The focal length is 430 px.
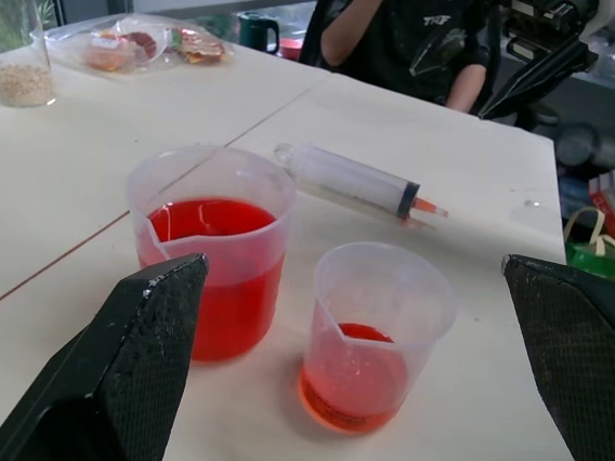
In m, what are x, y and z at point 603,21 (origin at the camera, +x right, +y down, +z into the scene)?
(0.187, -0.133, 0.266)

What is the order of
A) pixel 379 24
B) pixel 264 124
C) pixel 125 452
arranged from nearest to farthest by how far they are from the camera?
1. pixel 125 452
2. pixel 264 124
3. pixel 379 24

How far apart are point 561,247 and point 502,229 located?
0.06 m

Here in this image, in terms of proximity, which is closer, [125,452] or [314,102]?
[125,452]

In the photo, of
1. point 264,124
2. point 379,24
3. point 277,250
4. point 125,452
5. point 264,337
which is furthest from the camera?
point 379,24

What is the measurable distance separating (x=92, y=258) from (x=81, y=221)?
48 mm

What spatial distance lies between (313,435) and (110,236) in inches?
8.81

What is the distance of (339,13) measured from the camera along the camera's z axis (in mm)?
1098

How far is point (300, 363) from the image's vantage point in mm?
284

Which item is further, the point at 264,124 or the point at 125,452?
the point at 264,124

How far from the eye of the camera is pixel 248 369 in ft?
0.90

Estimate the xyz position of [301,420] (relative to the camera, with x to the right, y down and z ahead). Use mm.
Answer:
(-4, 114, 254)

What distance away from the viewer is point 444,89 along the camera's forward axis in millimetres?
1094

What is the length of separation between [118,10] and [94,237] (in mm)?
853

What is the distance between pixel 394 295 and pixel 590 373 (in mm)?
195

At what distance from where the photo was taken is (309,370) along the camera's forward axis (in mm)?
244

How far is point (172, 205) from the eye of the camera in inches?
10.72

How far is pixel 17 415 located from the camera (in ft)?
0.18

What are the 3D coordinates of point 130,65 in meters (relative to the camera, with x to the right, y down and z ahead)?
(-0.243, -0.227, 0.590)

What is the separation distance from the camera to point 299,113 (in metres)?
0.60

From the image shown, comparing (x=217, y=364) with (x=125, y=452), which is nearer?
(x=125, y=452)

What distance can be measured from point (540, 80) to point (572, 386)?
0.24 m

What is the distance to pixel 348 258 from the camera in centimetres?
24.8
